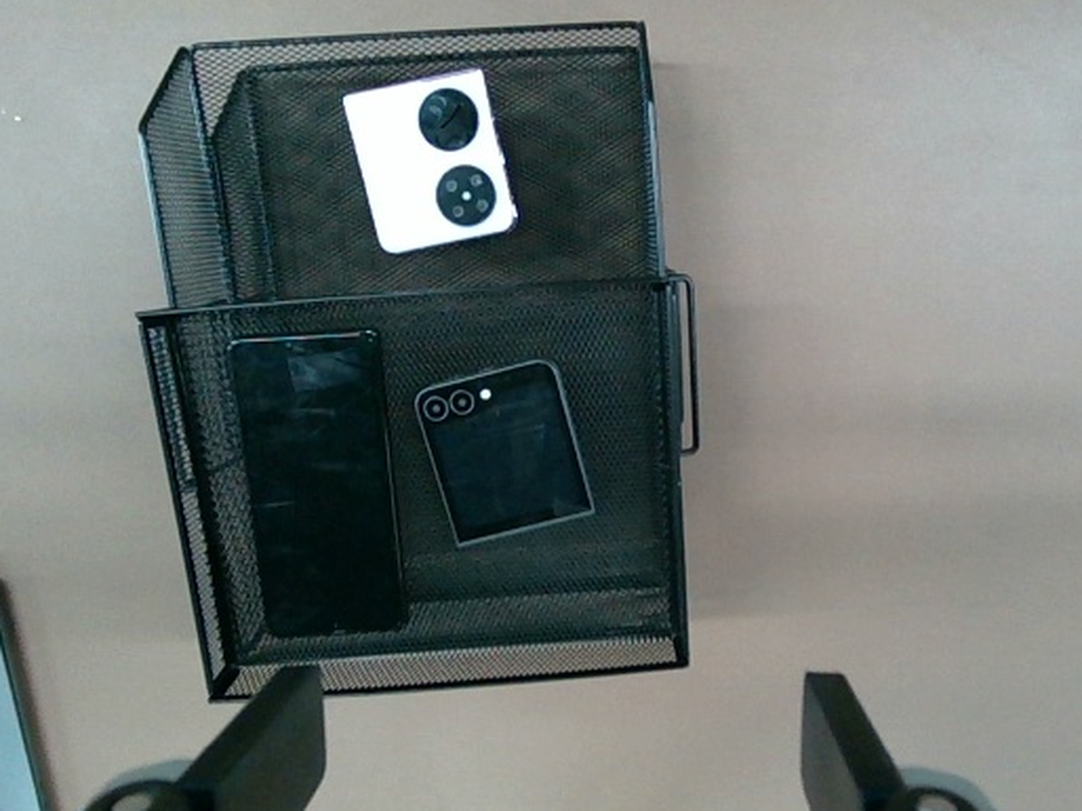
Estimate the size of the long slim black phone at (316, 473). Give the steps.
True size ≈ 15.7 cm
Opposite edges: (303, 335), (333, 633)
Size in pixels = √((333 - 303)² + (633 - 335)²) = 300 px
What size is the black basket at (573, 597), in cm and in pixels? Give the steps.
True size ≈ 25.0 cm
Opposite edges: (177, 506), (679, 471)
Size in pixels = √((679 - 177)² + (506 - 471)²) = 503 px
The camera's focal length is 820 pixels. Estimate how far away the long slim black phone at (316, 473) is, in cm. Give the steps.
Depth = focal length · true size / size in pixels = 820 · 15.7 / 300 = 42.9 cm
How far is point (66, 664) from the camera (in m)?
0.57
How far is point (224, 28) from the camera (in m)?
0.49
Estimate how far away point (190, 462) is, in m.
0.41
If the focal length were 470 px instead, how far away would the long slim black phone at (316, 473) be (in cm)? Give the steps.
Depth = focal length · true size / size in pixels = 470 · 15.7 / 300 = 24.6 cm
